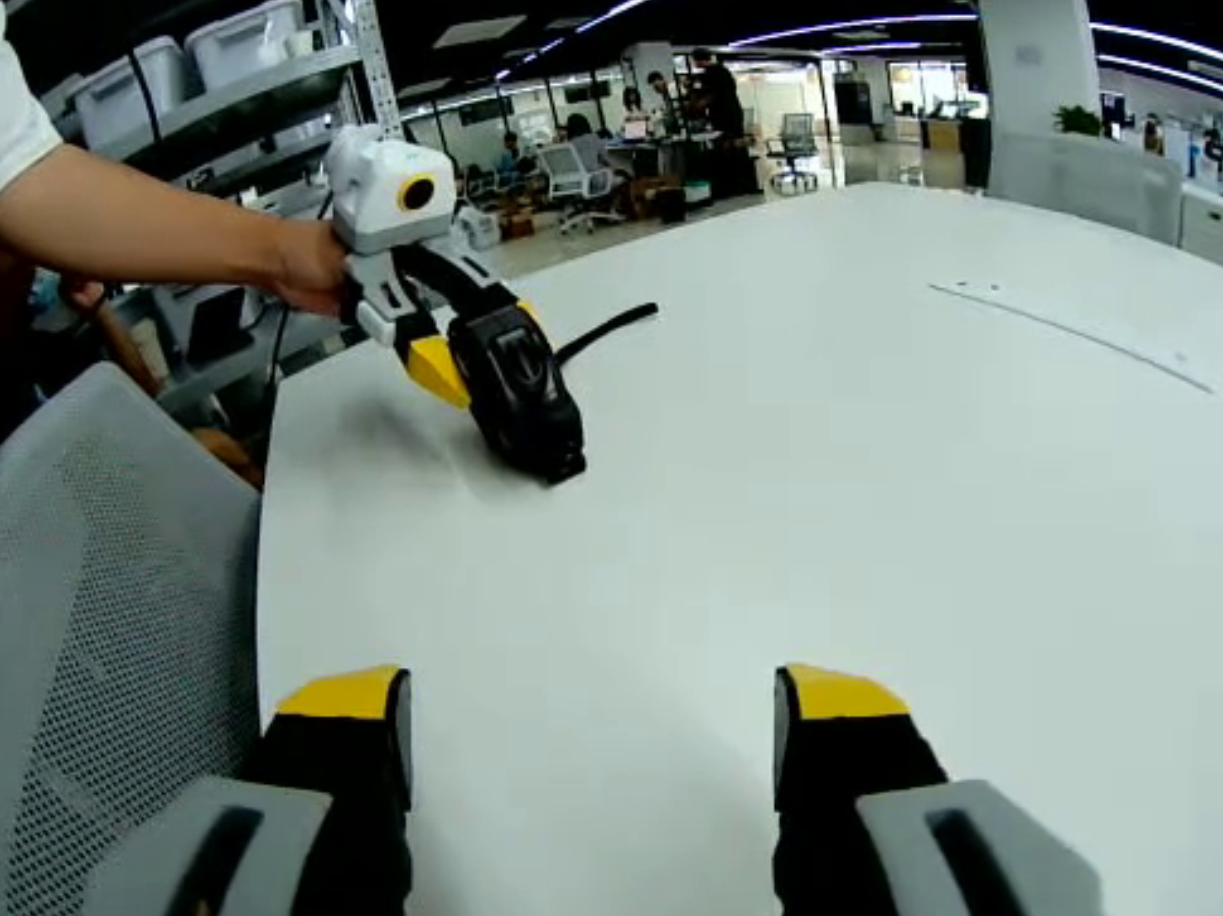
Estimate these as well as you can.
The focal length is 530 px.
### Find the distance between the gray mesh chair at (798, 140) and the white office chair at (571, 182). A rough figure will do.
260 cm

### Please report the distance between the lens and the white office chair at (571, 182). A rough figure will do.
476 cm

